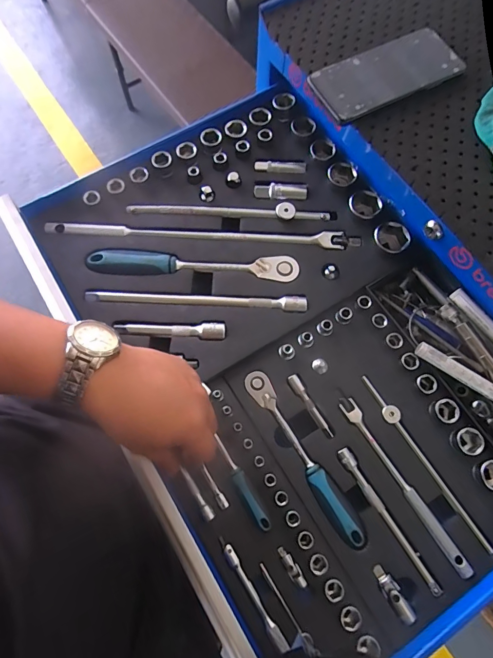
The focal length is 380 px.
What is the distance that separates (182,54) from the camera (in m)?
1.21

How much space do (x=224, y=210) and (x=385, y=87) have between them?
0.22m

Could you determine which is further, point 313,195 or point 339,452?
point 313,195

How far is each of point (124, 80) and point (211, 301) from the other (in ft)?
5.10

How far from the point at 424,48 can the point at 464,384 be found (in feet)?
1.22

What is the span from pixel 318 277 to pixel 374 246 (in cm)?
7.7

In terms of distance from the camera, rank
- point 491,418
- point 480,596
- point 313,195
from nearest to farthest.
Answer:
point 480,596 < point 491,418 < point 313,195

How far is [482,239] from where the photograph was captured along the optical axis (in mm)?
359

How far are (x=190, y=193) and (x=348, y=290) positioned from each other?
22.9 cm

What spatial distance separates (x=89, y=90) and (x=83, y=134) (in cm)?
22.1

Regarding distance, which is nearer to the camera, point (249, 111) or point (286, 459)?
point (286, 459)

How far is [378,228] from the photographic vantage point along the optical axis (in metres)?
0.45

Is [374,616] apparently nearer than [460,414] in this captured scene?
Yes

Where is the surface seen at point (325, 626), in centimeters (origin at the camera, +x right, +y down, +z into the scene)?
(6.8, 25.6, 32.6)

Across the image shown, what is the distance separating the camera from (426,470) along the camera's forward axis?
372mm

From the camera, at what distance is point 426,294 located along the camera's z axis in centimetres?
43.8

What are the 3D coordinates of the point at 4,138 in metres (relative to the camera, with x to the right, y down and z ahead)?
(-1.022, -0.804, 1.603)

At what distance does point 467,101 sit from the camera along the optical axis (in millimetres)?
407

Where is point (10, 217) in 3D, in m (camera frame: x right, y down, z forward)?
(-0.261, -0.123, 0.420)

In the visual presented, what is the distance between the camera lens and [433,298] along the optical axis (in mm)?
436

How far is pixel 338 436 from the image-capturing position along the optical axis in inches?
15.08

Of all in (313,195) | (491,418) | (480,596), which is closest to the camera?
(480,596)

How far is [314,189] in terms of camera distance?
471 millimetres
